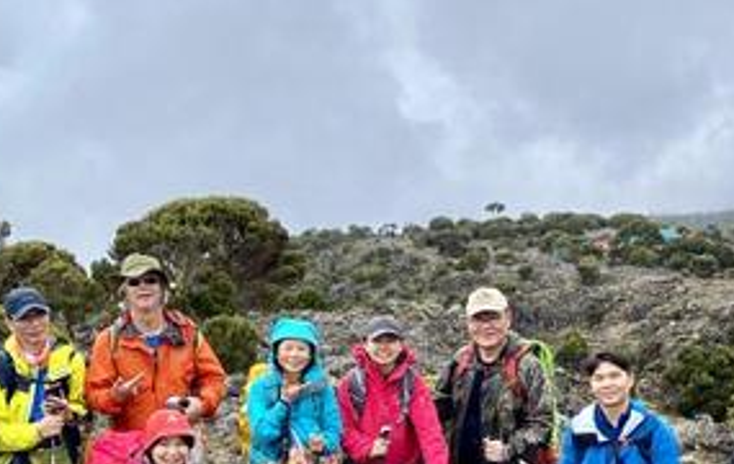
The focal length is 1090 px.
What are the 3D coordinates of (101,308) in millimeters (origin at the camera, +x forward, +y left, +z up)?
(25687, 6317, -1820)

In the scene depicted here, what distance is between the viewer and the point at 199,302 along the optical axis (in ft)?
86.4

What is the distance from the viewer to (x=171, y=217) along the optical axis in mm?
31229

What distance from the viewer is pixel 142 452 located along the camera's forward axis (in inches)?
252

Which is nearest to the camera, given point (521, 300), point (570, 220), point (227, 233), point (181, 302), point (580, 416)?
point (580, 416)

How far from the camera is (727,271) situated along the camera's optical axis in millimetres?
46330

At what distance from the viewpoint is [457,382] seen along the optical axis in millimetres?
7323

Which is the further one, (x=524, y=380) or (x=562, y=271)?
(x=562, y=271)

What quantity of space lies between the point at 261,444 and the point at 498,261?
44316 mm

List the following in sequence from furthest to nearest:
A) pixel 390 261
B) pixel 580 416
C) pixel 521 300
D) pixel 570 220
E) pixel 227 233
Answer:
1. pixel 570 220
2. pixel 390 261
3. pixel 521 300
4. pixel 227 233
5. pixel 580 416

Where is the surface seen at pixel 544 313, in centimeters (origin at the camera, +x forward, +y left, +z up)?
(4107, -666, -308)

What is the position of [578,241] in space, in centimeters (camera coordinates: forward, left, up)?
(5577, -1070, -51)

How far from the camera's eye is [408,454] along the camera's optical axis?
23.0ft

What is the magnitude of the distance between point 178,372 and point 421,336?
24.4 metres

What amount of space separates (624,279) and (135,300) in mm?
40011

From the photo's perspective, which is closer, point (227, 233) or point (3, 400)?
point (3, 400)

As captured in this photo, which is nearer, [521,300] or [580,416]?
[580,416]

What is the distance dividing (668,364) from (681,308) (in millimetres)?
7135

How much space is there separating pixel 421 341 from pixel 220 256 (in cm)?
641

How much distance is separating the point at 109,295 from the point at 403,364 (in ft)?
67.7

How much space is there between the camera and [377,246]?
5803cm

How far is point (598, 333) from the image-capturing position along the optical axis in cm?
3795

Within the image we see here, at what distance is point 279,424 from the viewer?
6.81 m
